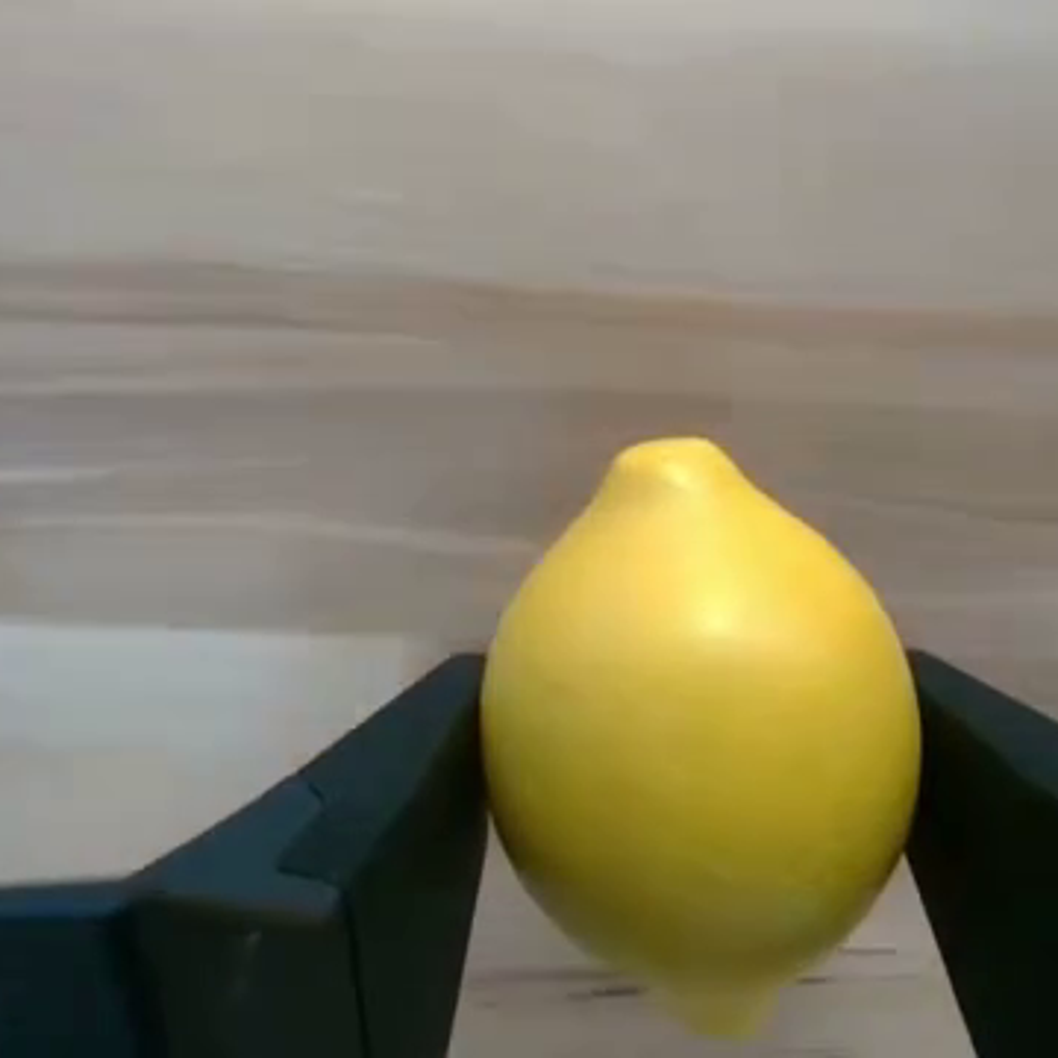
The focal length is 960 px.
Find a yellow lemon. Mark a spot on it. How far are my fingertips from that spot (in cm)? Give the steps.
Where the fingertips would meet: at (698, 697), depth ~ 10.9 cm
Yellow lemon: at (697, 700), depth ~ 8.0 cm
Ahead = object depth - fingertip depth = 8.0 - 10.9 = -2.9 cm
Right of the fingertips ~ -0.3 cm
Down from the fingertips ~ -0.5 cm
Total distance = sqrt(ahead**2 + right**2 + down**2) = sqrt((-2.9)**2 + (-0.3)**2 + (-0.5)**2) = 3.0 cm
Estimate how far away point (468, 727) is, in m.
0.090
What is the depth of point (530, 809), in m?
0.086
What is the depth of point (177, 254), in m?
0.138
